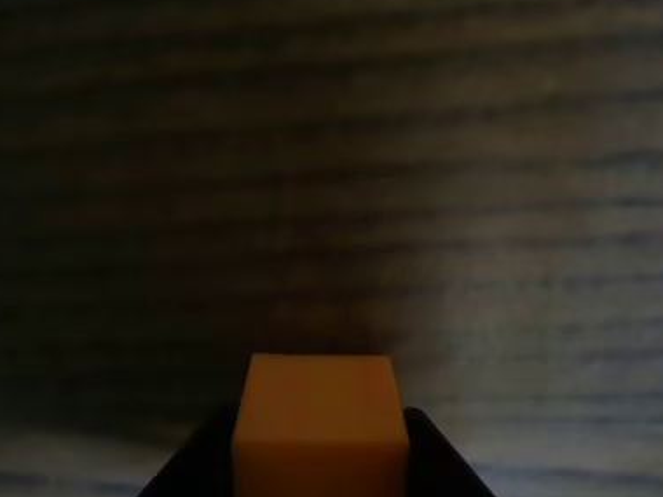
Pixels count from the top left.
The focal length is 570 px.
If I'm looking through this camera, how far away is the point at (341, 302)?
Around 11 cm
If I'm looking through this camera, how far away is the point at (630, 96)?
Around 10 cm
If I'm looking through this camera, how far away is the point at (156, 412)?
Around 11 cm
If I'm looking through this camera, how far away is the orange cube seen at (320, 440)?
Around 8 cm
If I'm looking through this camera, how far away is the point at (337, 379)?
Around 10 cm
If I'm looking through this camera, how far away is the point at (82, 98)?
Around 9 cm
